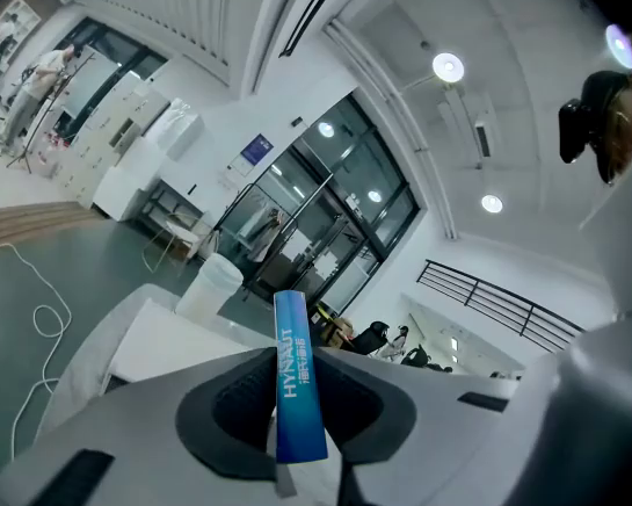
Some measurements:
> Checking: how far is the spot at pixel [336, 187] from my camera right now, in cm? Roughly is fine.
325 cm.
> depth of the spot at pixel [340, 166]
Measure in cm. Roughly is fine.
325 cm.
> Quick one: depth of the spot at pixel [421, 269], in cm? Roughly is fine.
481 cm.
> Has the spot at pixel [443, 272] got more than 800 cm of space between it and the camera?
No.
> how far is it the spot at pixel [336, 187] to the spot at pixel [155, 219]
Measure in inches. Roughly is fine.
119 in.
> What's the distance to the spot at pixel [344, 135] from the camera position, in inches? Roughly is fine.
125 in.
